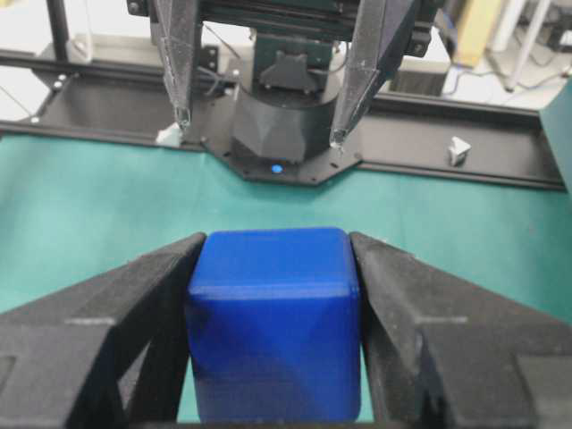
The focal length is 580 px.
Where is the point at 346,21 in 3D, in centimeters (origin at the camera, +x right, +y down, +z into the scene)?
(3.7, -11.6, 33.2)

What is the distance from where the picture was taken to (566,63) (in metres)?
1.467

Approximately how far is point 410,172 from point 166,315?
0.577 metres

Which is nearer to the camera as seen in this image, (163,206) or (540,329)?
(540,329)

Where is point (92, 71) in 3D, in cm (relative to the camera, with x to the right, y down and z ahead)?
(-24.6, -19.8, 75.7)

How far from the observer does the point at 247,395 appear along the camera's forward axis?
129 millimetres

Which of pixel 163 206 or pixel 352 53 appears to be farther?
pixel 163 206

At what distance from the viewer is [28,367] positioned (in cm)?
7.9

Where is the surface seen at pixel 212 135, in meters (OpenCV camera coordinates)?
(-0.080, -0.101, 0.670)

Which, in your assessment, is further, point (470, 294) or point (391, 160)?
point (391, 160)

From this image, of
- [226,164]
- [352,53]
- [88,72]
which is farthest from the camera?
[88,72]

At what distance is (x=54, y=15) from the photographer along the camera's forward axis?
0.746 m

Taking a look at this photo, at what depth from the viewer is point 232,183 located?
64.6 centimetres

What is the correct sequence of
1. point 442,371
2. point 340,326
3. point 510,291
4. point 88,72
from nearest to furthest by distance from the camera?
point 442,371, point 340,326, point 510,291, point 88,72

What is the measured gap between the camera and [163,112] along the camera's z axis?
72.4 centimetres

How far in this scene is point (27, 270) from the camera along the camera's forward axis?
1.766 ft

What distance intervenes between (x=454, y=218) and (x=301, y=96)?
0.699 feet

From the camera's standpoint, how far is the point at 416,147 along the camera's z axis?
0.707 m

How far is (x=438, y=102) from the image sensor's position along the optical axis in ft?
2.463

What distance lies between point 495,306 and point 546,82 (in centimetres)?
145.7

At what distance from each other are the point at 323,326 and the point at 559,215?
617mm

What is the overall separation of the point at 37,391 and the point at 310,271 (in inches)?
2.50

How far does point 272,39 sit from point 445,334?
0.549 m
